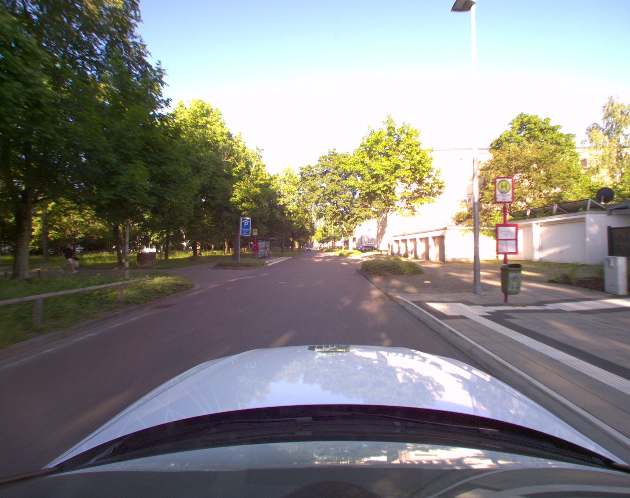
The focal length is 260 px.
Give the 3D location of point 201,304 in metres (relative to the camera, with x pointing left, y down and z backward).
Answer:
(3.47, 1.67, -8.12)

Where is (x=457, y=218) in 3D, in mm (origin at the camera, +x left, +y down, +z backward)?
(-14676, -3086, -26040)

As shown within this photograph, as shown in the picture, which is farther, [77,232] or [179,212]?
[77,232]

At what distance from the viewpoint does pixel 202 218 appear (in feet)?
71.7

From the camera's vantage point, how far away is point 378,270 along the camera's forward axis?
12.9m

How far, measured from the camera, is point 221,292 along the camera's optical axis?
10.1 meters

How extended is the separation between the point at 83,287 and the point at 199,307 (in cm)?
296

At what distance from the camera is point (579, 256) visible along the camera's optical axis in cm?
1221

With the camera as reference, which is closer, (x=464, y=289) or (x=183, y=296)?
(x=464, y=289)

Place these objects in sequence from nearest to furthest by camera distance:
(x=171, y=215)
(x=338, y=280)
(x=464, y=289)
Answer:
(x=464, y=289), (x=171, y=215), (x=338, y=280)

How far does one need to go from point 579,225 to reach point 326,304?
45.3 ft

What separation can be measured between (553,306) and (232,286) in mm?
10777

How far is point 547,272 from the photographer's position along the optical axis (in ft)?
34.8

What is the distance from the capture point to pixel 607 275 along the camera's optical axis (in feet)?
21.0

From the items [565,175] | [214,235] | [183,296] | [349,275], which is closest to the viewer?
[183,296]

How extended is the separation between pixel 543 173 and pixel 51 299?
109 ft

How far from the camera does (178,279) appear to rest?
996cm

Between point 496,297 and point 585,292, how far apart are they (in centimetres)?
233

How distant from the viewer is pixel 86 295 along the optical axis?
616cm

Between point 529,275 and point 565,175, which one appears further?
point 565,175

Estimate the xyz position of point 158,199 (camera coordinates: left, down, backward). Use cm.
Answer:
(528, -168, -904)

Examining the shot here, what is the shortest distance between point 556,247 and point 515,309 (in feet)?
37.6

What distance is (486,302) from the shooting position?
254 inches
